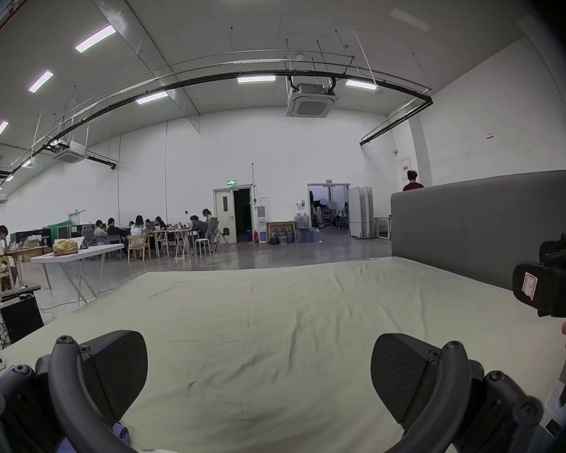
more remote of pixel (364, 147) and pixel (129, 116) = pixel (364, 147)
3D dist pixel (364, 147) to pixel (272, 280) (centimetres) = 852.8
pixel (272, 280) depth estimate (centimetres) = 107.6
pixel (360, 330) range from camera (centimetres) = 51.9
pixel (126, 314) depth estimate (centimetres) = 58.7
greater camera distance (pixel (343, 275), pixel (167, 297)) = pixel (343, 275)
Euclidean pixel (360, 330)–pixel (343, 275) (centimetres) = 57.0
